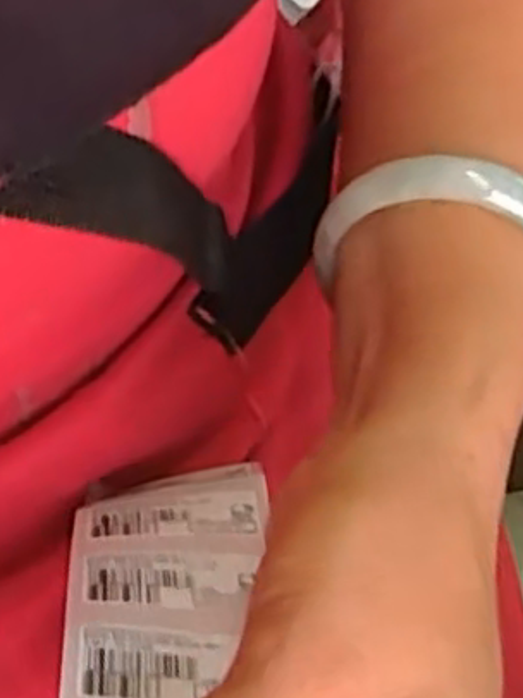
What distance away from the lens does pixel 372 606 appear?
0.685ft

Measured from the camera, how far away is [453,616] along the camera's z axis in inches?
8.48

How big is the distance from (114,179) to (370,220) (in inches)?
2.95

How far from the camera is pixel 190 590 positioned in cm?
24.8

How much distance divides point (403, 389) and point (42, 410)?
0.304 feet

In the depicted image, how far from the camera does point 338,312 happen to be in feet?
0.966

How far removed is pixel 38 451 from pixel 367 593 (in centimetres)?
9.6

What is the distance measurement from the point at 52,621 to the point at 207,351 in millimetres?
91

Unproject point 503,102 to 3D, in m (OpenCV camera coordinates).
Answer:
(0.061, -0.062, 0.294)

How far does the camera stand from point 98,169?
238 millimetres

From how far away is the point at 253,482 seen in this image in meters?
0.284

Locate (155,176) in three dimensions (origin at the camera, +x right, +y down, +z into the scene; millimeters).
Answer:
(-25, -40, 253)

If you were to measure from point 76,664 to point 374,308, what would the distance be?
11.6cm

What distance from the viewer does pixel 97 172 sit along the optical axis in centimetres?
23.8

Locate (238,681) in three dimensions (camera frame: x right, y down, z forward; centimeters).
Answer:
(-0.4, 6.5, 20.3)

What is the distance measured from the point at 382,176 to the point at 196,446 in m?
0.096

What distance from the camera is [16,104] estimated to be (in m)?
0.204

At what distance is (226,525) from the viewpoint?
27.1cm
